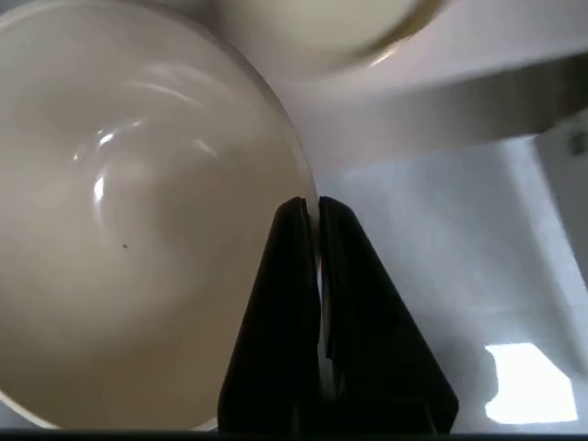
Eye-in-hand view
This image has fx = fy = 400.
How far away does pixel (534, 322) sit from the point where this was shot? In meters, please. Format: JSON

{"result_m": 0.602}

Could you estimate how far pixel (450, 99) is from the camera? In meters, please. Format: JSON

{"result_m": 0.506}

Which one is closer up, pixel (549, 404) or pixel (377, 137)? Format: JSON

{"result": "pixel (377, 137)"}

distance from camera to pixel (336, 179)? In meters, please. Format: JSON

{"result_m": 0.670}

Pixel (474, 287) — depth? In meters, please. Format: JSON

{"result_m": 0.620}

Between pixel (336, 179) and pixel (549, 404), how far is it? In meters, please. Format: JSON

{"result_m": 0.467}

